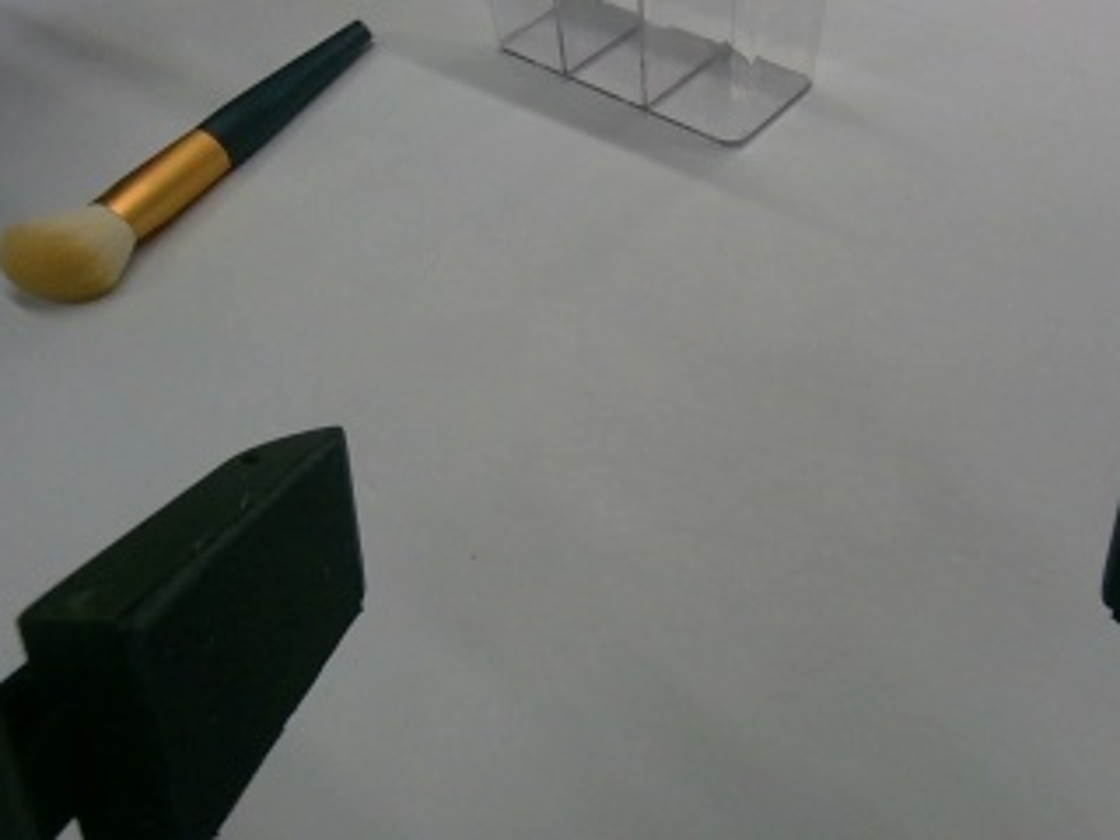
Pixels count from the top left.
Suppose I mirror this picture across its horizontal axis. Would the makeup brush at (61, 253) then appear on the right or left? Left
Tapping the gold ferrule at (148, 197) on its left edge sends it which way, away from the centre or toward the centre of the image? Toward the centre
